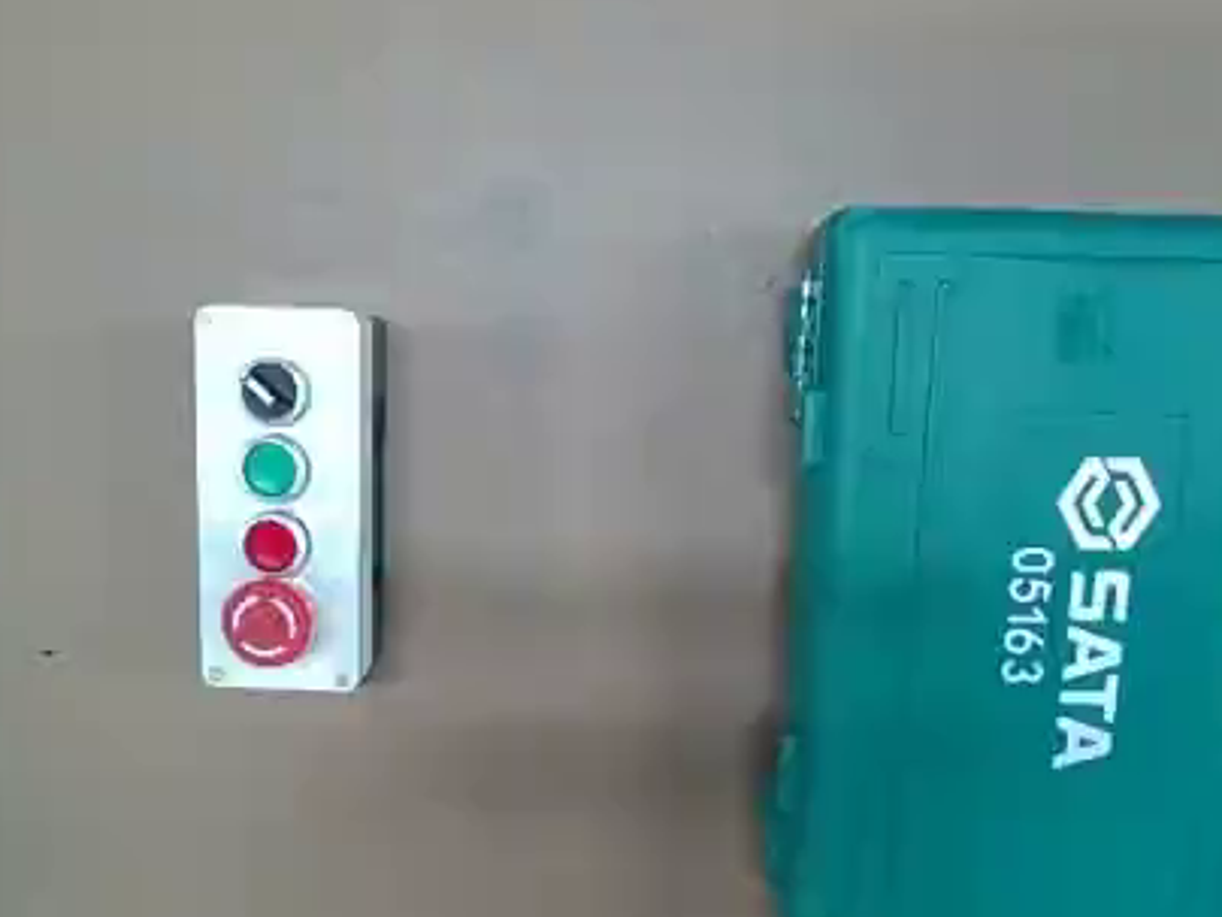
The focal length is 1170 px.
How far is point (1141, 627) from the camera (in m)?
0.519
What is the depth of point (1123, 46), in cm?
53.9
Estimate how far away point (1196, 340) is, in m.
0.495
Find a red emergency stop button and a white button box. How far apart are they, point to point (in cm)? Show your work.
Red emergency stop button: at (267, 624), depth ~ 50.7 cm
White button box: at (282, 497), depth ~ 50.8 cm
Difference across the image ~ 5.6 cm
Depth difference = 50.8 - 50.7 = 0.1 cm
Distance = sqrt(difference across the image**2 + depth difference**2) = sqrt(5.6**2 + 0.1**2) = 5.6 cm
